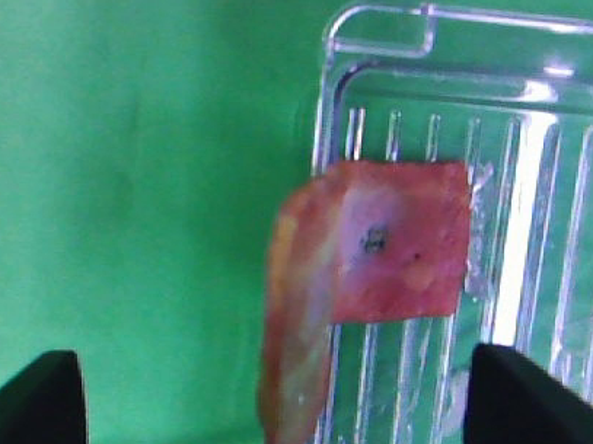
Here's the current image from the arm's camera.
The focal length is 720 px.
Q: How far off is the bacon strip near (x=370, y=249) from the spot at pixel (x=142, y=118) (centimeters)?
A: About 7.0 cm.
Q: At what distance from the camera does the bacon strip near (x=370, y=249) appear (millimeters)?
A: About 194 mm.
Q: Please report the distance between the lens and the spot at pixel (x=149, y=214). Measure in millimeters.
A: About 191 mm.
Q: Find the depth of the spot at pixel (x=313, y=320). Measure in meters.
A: About 0.116 m.
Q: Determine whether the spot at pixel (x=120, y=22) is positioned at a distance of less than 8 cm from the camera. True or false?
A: False.
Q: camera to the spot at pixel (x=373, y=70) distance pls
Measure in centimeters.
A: About 19.0 cm.
